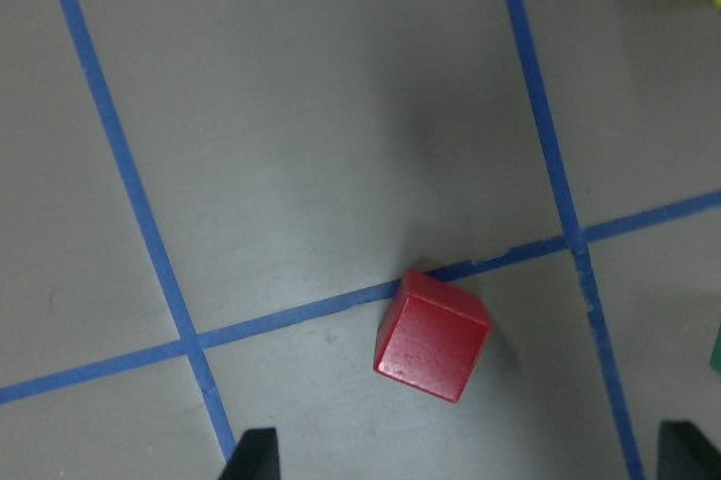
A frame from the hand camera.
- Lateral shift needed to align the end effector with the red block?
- 0.3 centimeters to the left
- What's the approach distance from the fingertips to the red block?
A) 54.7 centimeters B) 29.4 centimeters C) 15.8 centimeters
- C) 15.8 centimeters
